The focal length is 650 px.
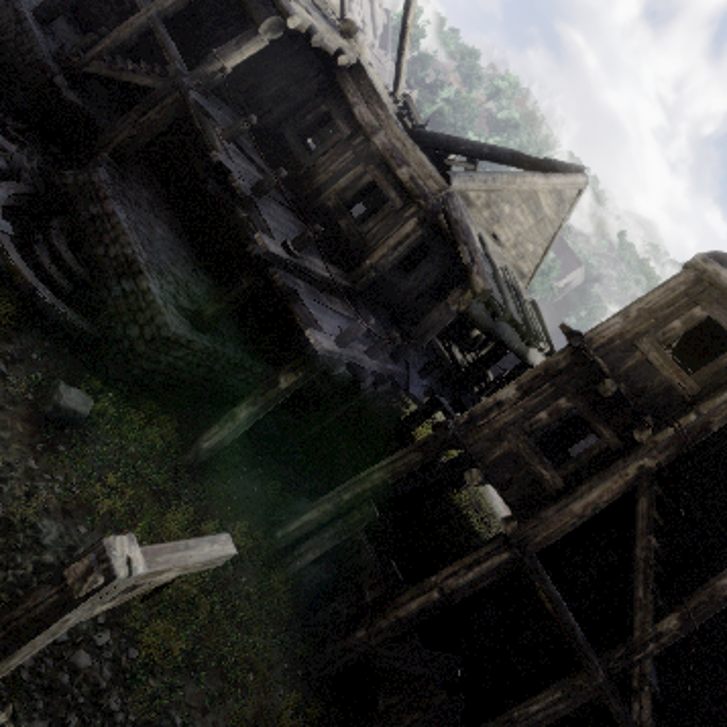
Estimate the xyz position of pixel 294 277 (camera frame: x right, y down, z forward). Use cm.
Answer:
(-123, -165, 1254)

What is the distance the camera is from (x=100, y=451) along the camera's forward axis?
1127 cm

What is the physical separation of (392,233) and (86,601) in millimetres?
10981

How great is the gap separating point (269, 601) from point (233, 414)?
10.9ft

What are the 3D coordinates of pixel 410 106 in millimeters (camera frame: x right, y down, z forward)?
(1701, -8893, 22082)

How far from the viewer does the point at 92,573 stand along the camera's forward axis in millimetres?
4374

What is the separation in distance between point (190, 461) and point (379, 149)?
25.6 ft

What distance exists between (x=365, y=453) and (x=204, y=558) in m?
12.1

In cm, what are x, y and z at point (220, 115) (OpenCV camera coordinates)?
(-295, -533, 1420)

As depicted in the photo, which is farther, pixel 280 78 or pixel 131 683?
pixel 280 78

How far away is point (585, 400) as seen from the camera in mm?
11091

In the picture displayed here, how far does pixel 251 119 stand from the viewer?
44.3ft

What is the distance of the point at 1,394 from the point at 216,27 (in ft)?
37.7

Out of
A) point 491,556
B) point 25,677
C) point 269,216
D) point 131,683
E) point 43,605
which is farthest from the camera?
point 269,216

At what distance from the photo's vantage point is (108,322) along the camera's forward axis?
12518mm

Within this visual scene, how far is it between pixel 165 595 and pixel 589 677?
670cm

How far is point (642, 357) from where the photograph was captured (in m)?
10.9

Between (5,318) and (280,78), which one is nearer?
(5,318)

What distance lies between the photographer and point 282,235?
13.0m

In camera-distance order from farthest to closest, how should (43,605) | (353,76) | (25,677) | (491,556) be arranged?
(353,76), (491,556), (25,677), (43,605)

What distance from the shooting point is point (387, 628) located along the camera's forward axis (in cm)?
1135

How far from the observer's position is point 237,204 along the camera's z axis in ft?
42.1

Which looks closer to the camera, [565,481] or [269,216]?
[565,481]
